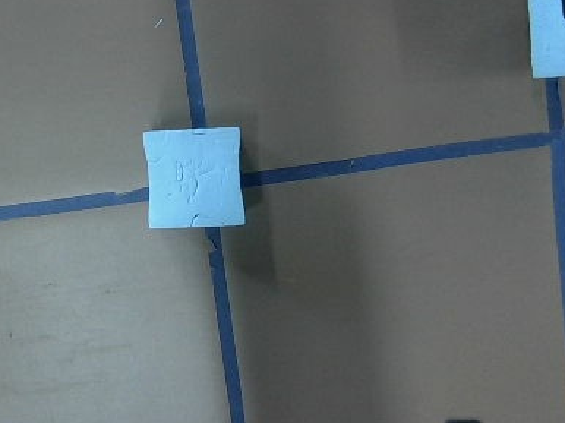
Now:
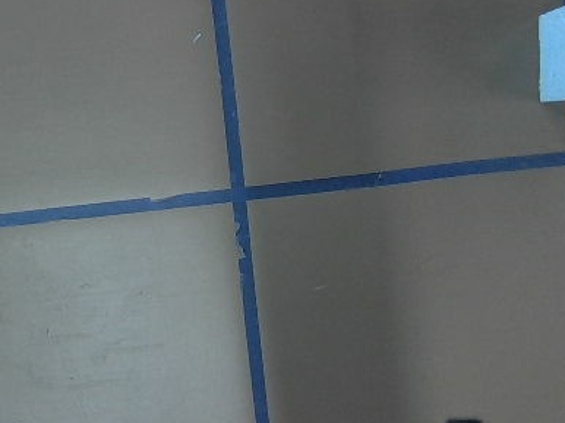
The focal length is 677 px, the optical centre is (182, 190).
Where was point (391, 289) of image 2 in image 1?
[367, 279]
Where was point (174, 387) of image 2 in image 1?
[146, 388]
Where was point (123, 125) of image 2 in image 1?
[84, 116]
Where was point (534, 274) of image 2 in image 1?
[514, 260]
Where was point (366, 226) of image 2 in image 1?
[340, 215]
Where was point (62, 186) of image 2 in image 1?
[21, 182]
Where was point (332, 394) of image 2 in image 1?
[310, 390]
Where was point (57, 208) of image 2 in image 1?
[18, 205]
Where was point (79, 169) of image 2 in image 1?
[39, 163]
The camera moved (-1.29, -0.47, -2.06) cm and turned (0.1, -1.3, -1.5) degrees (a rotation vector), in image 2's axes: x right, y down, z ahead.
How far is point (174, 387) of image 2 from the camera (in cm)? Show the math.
Same point in image 1: (146, 388)
Lens distortion: small
Without the rotation = (146, 388) rotated by (-0.1, 1.3, 1.5) degrees = (156, 388)
Parallax in x = 156 - 174 = -18 px
Pixels from centre = 156 - 182 = -26 px
Depth = (focal length · move right - pixels from centre · move ahead) / parallax = (677 · (-1.29) - (-26) · (-2.06)) / (-18) = (-873.33 - 53.56) / (-18) = -926.89 / (-18) = 51.5 cm
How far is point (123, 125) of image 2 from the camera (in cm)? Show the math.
Same point in image 1: (84, 116)
Lens distortion: small
Without the rotation = (84, 116) rotated by (-0.1, 1.3, 1.5) degrees = (102, 115)
Parallax in x = 102 - 123 = -21 px
Pixels from centre = 102 - 182 = -80 px
Depth = (focal length · move right - pixels from centre · move ahead) / parallax = (677 · (-1.29) - (-80) · (-2.06)) / (-21) = (-873.33 - 164.8) / (-21) = -1038.13 / (-21) = 49.4 cm
